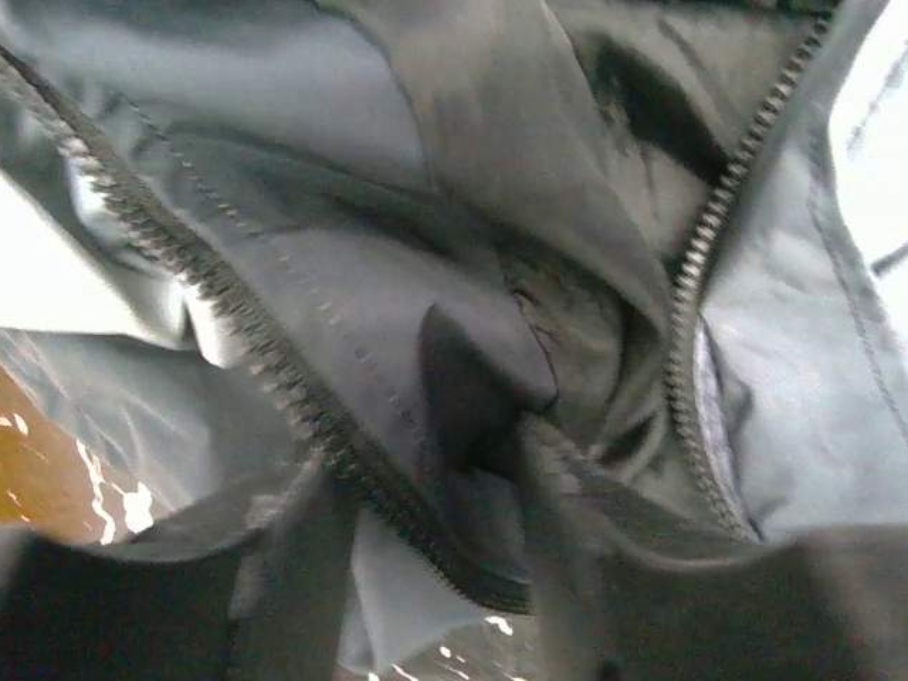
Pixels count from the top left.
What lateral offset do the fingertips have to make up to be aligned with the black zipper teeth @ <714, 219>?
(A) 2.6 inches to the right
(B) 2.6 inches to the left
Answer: A
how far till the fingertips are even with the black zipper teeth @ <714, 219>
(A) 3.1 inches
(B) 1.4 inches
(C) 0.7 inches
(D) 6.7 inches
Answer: B
